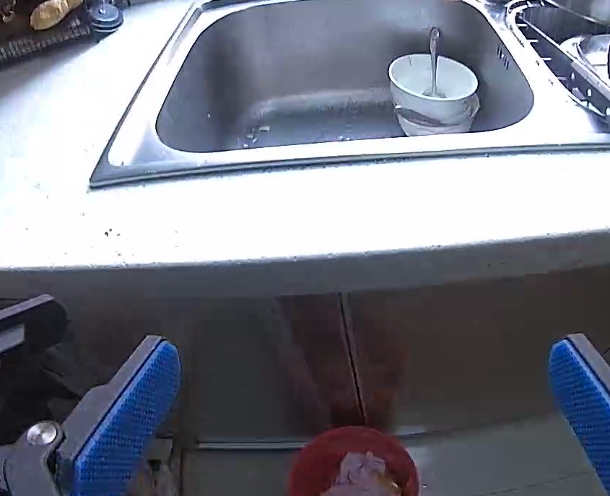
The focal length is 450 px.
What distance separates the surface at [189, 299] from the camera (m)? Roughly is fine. 0.34 meters
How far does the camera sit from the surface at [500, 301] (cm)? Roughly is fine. 36 centimeters
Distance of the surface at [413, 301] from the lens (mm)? 358 millimeters
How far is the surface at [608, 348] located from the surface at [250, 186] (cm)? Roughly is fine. 54 centimeters
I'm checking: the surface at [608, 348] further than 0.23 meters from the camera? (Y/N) Y
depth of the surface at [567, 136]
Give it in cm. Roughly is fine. 30 centimeters
